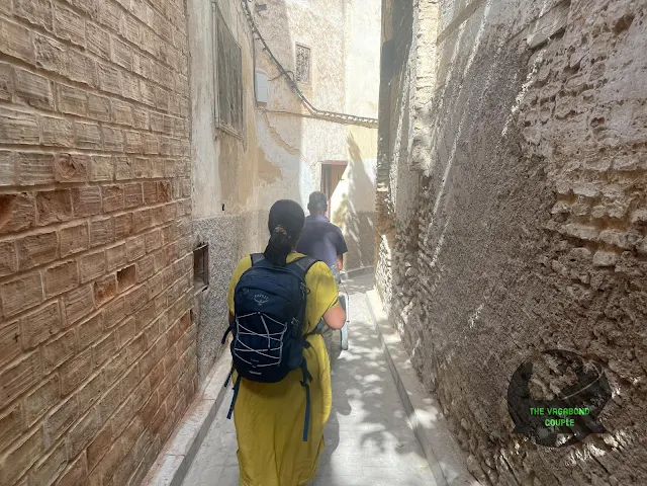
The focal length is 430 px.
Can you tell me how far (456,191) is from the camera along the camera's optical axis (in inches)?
121

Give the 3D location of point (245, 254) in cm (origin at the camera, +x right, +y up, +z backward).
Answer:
(-105, -16, -579)

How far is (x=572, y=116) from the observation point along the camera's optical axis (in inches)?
67.2

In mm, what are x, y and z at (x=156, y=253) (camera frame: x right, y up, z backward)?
(-978, -62, -2523)

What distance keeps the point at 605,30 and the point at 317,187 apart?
948 centimetres

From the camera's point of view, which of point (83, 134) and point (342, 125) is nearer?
point (83, 134)

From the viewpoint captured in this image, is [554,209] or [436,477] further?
[436,477]

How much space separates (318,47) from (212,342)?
9.26m

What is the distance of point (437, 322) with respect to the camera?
3477mm

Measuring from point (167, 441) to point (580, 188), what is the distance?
2701mm

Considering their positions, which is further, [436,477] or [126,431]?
[436,477]

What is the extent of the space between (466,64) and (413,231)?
194cm

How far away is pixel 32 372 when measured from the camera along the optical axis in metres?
1.44

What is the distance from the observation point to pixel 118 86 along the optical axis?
2.04 m

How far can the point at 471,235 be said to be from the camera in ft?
8.96

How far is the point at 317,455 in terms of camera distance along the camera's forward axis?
2.48m

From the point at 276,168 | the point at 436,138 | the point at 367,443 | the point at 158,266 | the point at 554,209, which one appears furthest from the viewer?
the point at 276,168

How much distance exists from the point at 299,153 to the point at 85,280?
901cm

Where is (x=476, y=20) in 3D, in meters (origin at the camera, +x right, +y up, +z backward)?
(1.03, 1.50, -2.91)

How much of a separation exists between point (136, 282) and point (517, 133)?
209cm

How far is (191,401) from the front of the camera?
326cm

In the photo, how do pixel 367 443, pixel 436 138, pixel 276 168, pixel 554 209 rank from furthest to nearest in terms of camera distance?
pixel 276 168, pixel 436 138, pixel 367 443, pixel 554 209

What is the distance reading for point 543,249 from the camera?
1.90 m
